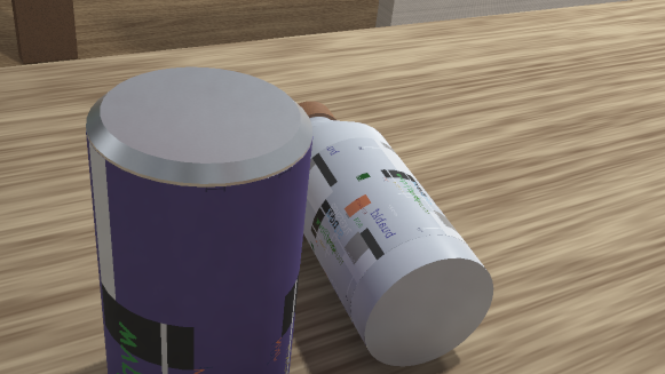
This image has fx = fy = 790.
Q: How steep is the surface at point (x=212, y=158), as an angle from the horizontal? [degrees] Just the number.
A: 2
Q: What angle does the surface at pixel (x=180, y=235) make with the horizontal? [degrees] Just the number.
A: 90
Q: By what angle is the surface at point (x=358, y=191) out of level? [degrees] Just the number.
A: 27
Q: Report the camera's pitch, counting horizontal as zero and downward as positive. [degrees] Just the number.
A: 34
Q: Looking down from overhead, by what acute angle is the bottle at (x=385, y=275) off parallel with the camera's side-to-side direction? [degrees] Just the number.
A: 69
